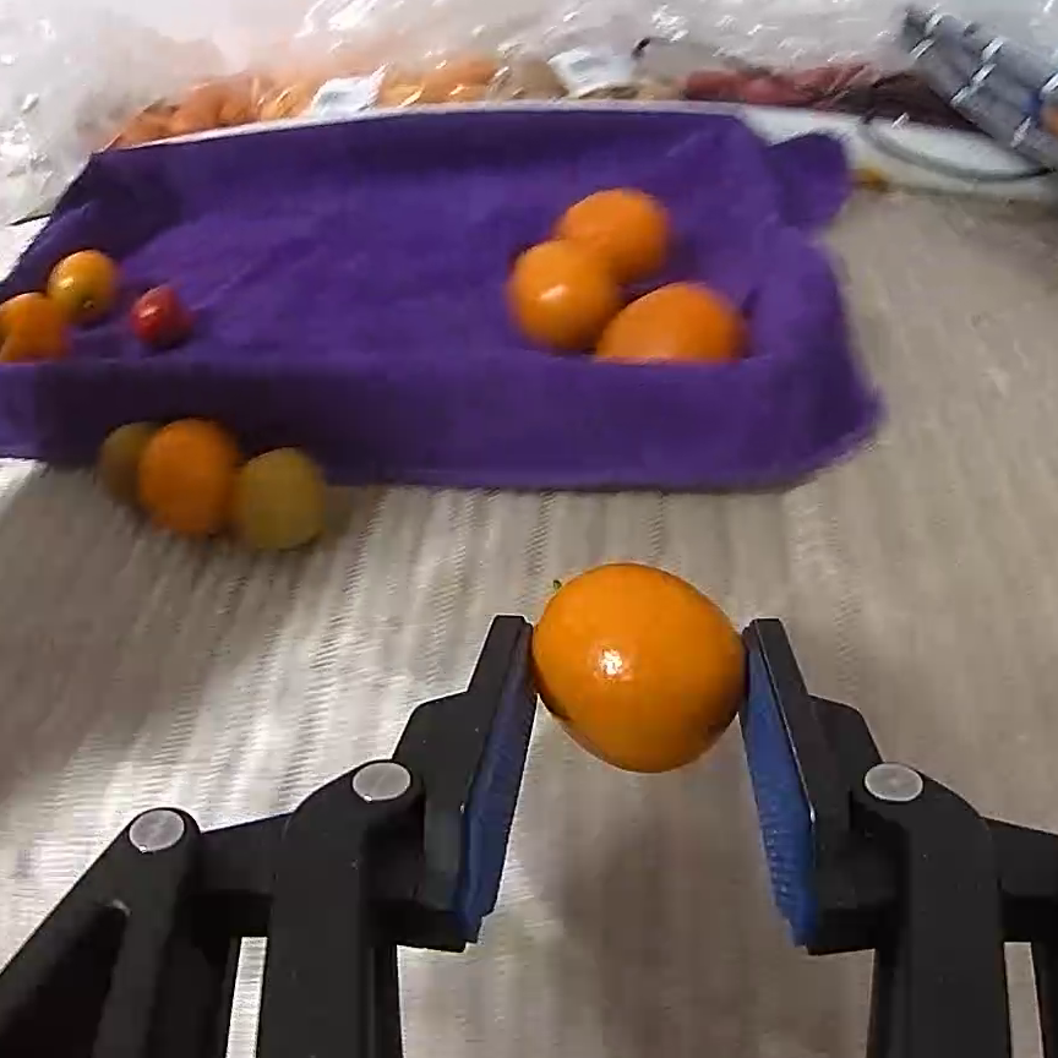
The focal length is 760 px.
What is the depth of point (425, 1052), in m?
0.100
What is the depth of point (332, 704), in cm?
15.7
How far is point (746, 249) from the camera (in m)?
0.238
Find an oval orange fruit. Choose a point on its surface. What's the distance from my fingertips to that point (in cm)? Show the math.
Where the fingertips would meet: at (643, 656), depth ≈ 12.9 cm
Oval orange fruit: at (680, 320), depth ≈ 20.0 cm
Forward = object depth − fingertip depth = 20.0 − 12.9 = 7.1 cm
Right of the fingertips ≈ 1.1 cm
Down from the fingertips ≈ -7.1 cm
Straight-line distance = √(forward² + right² + down²) = √(7.1² + 1.1² + (-7.1)²) = 10.1 cm
